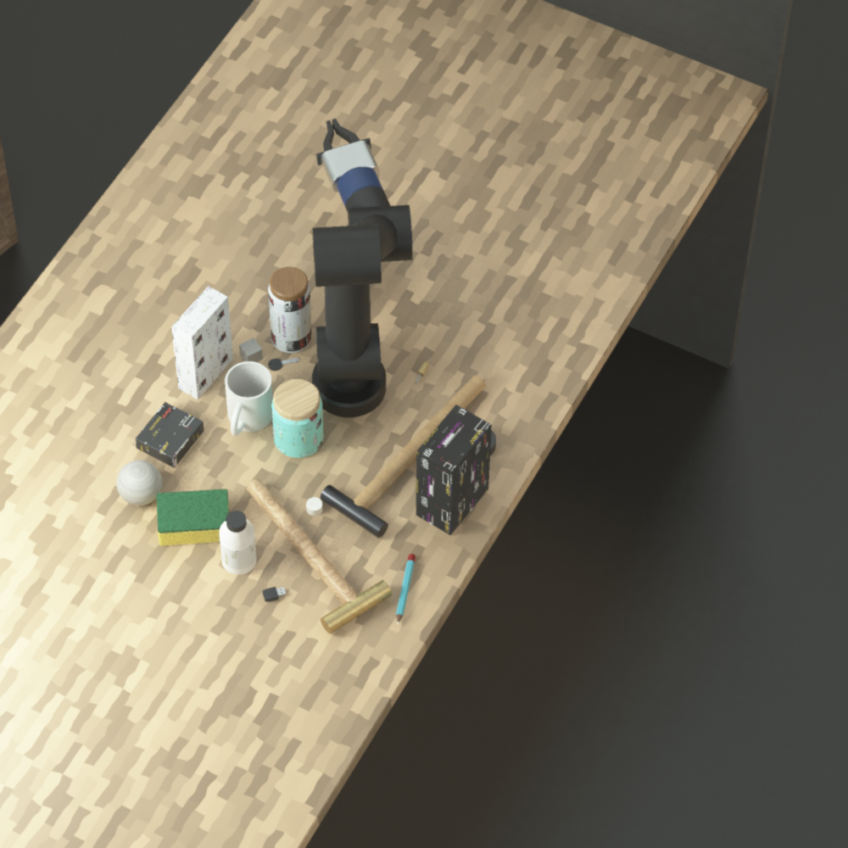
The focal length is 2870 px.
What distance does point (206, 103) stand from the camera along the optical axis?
15.614 ft

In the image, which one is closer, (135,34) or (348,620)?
(348,620)

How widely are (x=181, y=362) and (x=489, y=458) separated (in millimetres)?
498

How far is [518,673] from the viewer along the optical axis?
5.044m

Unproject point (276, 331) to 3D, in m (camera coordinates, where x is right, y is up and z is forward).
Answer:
(-0.227, 0.142, 4.426)

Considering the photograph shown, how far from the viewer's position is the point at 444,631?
5092mm

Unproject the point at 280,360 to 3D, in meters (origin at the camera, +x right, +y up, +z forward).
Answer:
(-0.223, 0.098, 4.453)

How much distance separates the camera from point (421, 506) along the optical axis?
13.993 feet

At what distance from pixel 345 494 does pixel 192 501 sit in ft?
0.754

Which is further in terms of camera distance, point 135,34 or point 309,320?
point 135,34

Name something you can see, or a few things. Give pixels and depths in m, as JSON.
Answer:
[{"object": "ball", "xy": [139, 482], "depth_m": 4.250}]

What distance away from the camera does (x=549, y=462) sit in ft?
17.393

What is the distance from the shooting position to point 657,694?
197.74 inches

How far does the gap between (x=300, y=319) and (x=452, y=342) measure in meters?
0.251

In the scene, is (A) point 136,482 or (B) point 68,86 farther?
(B) point 68,86

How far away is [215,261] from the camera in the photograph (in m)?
4.568

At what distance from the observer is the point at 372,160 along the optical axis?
14.693ft

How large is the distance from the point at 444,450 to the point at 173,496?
42.3 cm
